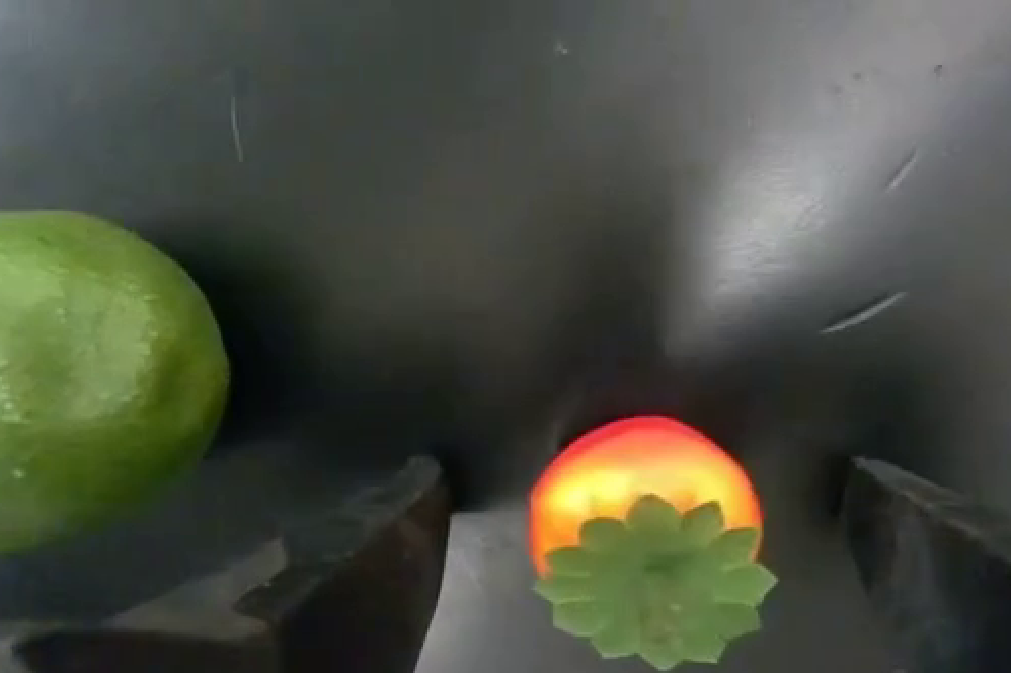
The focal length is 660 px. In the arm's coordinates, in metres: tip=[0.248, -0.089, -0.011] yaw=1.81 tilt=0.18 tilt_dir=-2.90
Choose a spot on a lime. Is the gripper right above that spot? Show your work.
Lime: at (84, 367)
Spot straight below the gripper: (652, 485)
Offset right in the picture ≈ -0.069 m
Offset up in the picture ≈ 0.025 m
Picture right, in the arm's axes = (cos(yaw), sin(yaw)) = (cos(1.81), sin(1.81)) = (-0.237, 0.972)
Picture up, in the arm's axes = (-sin(yaw), cos(yaw)) = (-0.972, -0.237)
Move = offset right · picture right + offset up · picture up = -0.069 · (-0.237, 0.972) + 0.025 · (-0.972, -0.237) = (-0.008, -0.073) m
Goal = tip + move = (0.248, -0.089) + (-0.008, -0.073) = (0.240, -0.162) m
Length of the move = √((-0.008)² + (-0.073)²) = 0.073 m
Lined up (within 0.02 m)? 0.073 ≥ 0.02, so no
